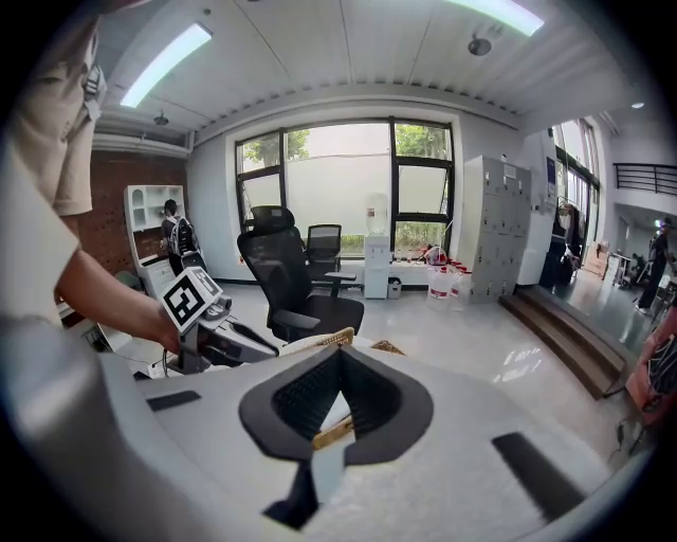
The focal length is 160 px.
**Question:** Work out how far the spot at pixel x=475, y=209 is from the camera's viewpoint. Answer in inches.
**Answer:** About 61.4 inches

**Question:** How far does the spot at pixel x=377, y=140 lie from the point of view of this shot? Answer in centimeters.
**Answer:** About 201.9 centimeters

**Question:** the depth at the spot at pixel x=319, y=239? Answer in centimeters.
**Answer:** About 222.1 centimeters

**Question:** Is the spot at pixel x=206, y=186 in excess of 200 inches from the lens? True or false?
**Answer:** False

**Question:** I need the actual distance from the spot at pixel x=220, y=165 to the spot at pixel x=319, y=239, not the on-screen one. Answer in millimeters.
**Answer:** About 2282 millimeters

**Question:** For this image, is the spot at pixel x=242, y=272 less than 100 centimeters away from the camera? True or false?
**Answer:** False

